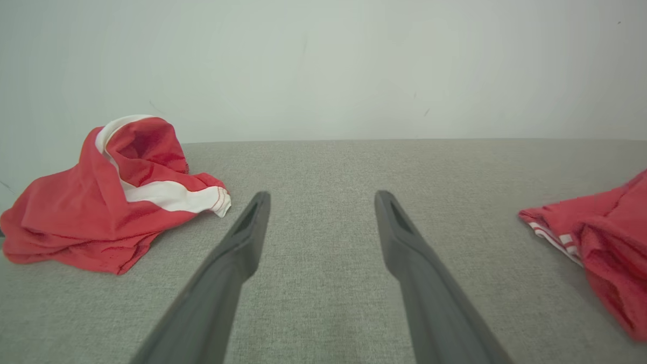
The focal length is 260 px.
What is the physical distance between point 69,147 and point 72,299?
573 millimetres

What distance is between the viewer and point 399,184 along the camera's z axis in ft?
0.97

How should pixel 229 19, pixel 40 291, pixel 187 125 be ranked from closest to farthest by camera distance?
pixel 40 291 < pixel 229 19 < pixel 187 125

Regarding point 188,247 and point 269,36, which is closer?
point 188,247

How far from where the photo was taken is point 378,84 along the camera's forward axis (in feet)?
1.80

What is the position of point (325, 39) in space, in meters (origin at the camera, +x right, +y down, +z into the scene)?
(0.004, -0.271, 0.503)

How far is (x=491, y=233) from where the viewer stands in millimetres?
233

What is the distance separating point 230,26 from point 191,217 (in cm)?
40.7

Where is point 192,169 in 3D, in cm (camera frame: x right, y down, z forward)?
(-17.2, -1.7, 34.1)

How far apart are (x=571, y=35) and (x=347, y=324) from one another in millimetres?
722

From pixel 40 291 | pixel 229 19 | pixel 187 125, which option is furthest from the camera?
pixel 187 125

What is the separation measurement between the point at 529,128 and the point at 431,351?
0.74 m

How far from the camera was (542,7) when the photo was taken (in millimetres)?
496

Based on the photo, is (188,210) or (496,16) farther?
(496,16)

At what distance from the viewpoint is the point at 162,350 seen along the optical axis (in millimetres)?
50

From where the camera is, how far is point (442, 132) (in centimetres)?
60.9

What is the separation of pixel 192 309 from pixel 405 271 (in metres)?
0.06

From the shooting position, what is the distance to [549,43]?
1.733 ft

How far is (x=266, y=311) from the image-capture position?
0.572ft

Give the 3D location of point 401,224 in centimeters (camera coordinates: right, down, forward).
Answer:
(2.7, 1.5, 9.1)

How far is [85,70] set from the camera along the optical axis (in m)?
0.49

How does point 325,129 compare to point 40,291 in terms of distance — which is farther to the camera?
point 325,129

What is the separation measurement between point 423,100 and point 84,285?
0.61 metres
